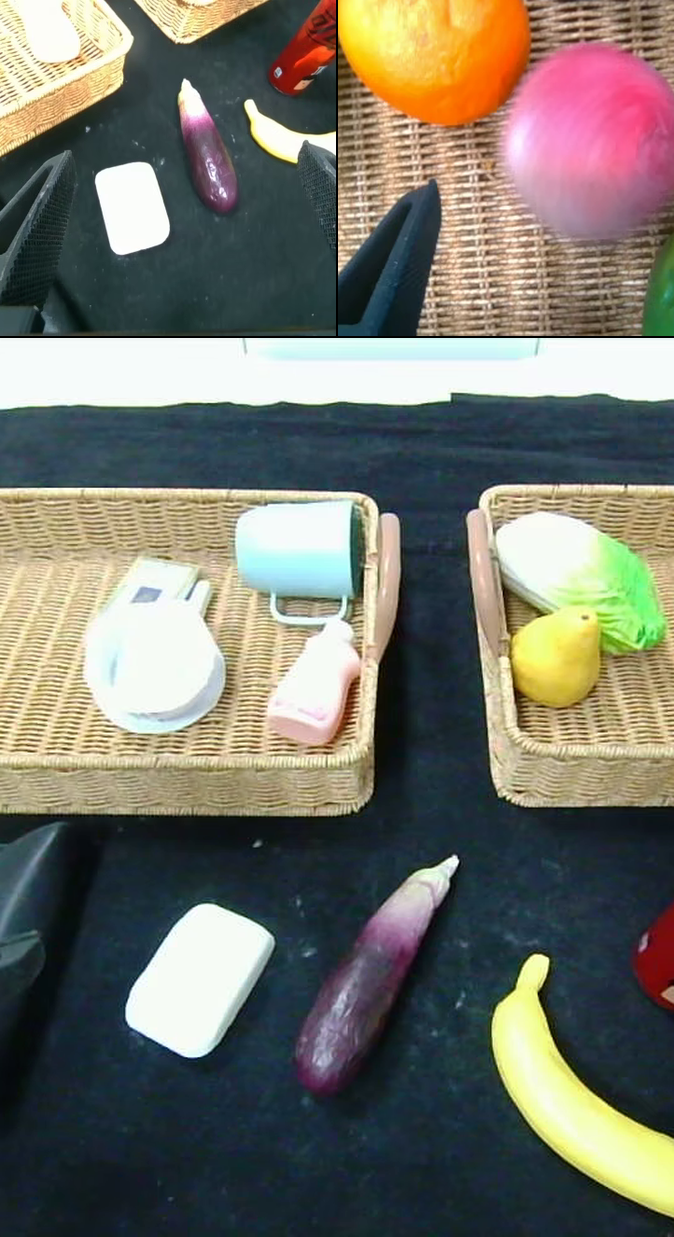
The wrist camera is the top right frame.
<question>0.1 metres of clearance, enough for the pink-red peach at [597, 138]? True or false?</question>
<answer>true</answer>
